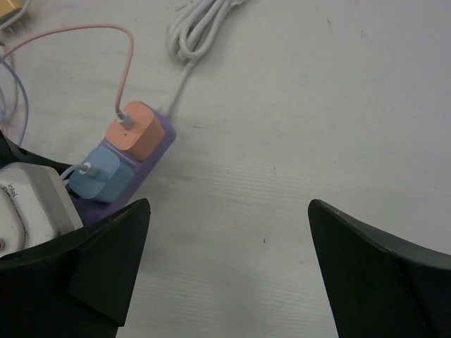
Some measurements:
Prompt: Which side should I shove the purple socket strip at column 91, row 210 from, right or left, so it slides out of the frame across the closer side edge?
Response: Right.

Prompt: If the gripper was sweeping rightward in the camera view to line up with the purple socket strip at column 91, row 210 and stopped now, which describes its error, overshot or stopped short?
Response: Overshot.

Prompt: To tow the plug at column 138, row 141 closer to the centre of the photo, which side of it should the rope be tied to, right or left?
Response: Right.

